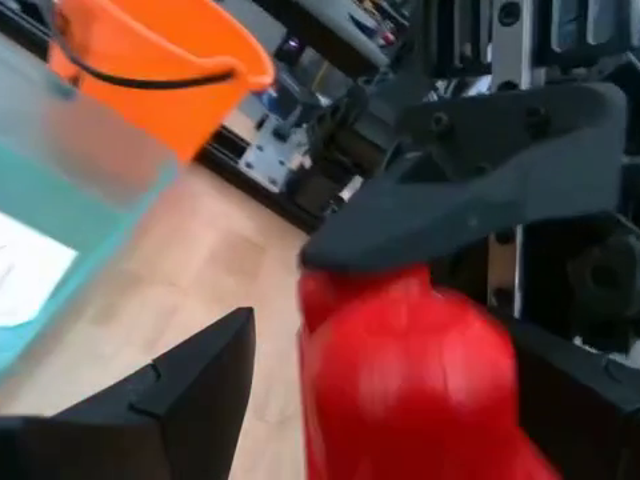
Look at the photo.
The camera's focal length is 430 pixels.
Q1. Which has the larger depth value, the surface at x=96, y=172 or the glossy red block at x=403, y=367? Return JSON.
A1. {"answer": "surface at x=96, y=172"}

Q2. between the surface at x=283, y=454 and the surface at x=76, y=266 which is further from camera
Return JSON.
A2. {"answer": "surface at x=283, y=454"}

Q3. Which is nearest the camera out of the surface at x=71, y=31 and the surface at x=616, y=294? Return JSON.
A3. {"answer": "surface at x=616, y=294"}

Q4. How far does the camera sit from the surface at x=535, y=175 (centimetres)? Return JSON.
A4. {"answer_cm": 9.4}

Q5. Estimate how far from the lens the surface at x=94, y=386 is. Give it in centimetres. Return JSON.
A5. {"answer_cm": 22.9}

